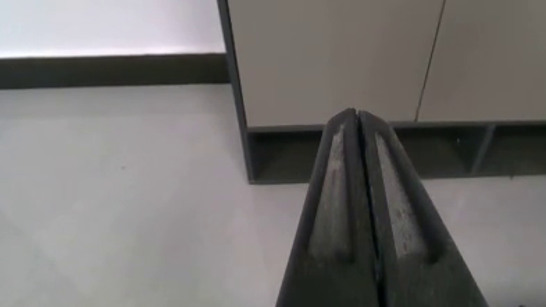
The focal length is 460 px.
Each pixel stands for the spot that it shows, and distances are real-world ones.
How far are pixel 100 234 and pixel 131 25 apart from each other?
29.1 centimetres

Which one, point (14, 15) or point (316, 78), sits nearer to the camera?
point (316, 78)

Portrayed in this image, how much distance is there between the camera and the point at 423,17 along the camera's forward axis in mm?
400

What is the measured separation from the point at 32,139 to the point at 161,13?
0.254m

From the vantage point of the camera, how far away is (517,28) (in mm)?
402

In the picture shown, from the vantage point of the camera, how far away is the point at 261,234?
0.548 metres

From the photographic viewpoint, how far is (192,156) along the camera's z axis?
63.4cm

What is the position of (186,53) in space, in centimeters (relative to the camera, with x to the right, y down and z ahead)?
(-12.4, -14.7, 68.5)

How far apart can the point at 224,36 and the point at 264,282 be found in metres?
0.265

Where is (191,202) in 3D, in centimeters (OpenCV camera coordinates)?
(-10.0, 6.0, 58.5)

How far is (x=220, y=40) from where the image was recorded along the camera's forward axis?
67.5 cm

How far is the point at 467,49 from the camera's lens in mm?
423

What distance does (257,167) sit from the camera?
589 mm

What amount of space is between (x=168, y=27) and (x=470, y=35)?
419 mm

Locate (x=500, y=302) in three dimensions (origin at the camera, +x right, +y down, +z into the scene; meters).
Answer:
(0.247, 0.162, 0.473)

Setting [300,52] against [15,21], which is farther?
[15,21]

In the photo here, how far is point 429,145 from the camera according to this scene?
607mm

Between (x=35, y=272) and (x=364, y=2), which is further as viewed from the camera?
(x=35, y=272)

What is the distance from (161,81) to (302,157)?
26.8cm

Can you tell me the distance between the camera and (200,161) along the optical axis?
62.7 centimetres

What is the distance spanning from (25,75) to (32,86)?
0.021 metres
